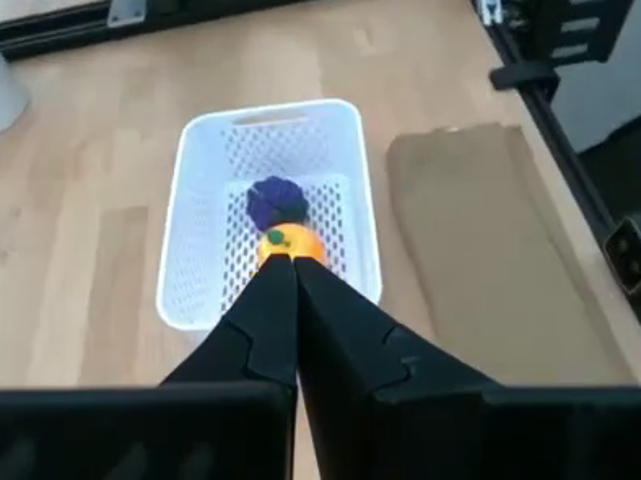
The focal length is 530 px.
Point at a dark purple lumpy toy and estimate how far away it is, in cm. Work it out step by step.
Pixel: (275, 202)
Edges: (248, 208), (303, 195)
Size in the image = sqrt((303 - 248)**2 + (208 - 195)**2) = 57 px
Actual size ~ 4.8 cm
Distance from the camera = focal length * actual size / size in the image = 530 * 4.8 / 57 = 44.6 cm
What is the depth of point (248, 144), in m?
0.468
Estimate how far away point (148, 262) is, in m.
0.480
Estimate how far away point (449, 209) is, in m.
0.441
